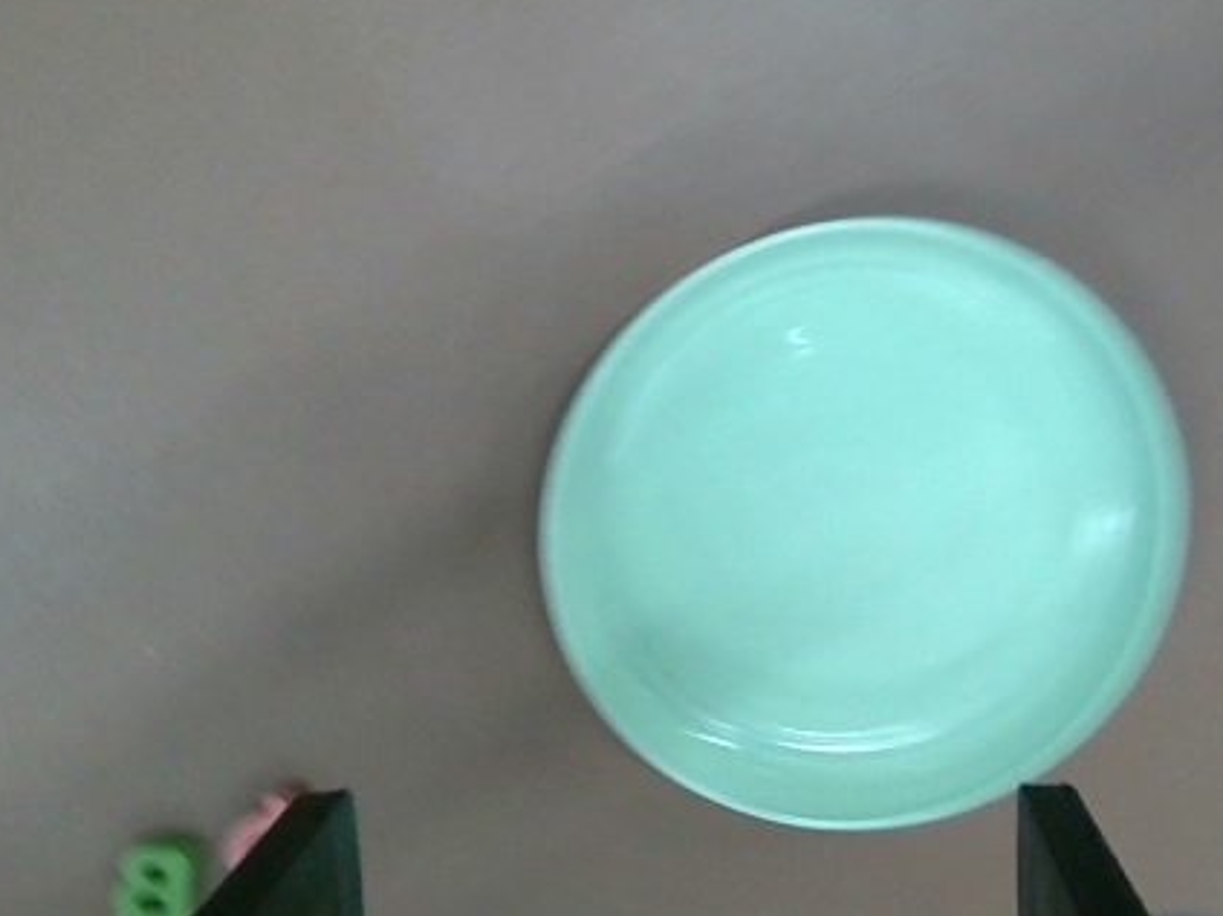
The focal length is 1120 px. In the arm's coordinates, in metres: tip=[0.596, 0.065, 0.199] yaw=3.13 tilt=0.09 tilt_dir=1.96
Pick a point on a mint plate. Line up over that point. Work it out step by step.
Mint plate: at (868, 521)
Going straight down, the gripper lands at: (697, 462)
Gap right in the image ≈ 0.055 m
Gap up in the image ≈ -0.021 m
Image right, in the arm's axes = (cos(yaw), sin(yaw)) = (cos(3.13), sin(3.13)) = (-1.000, 0.012)
Image up, in the arm's axes = (-sin(yaw), cos(yaw)) = (-0.012, -1.000)
Move = gap right × image right + gap up × image up = 0.055 × (-1.000, 0.012) + (-0.021) × (-0.012, -1.000) = (-0.055, 0.022) m
Goal = tip + move = (0.596, 0.065) + (-0.055, 0.022) = (0.541, 0.087) m
Length of the move = √((-0.055)² + 0.022²) = 0.059 m
Lined up before the move (within 0.02 m)? 0.059 ≥ 0.02, so no
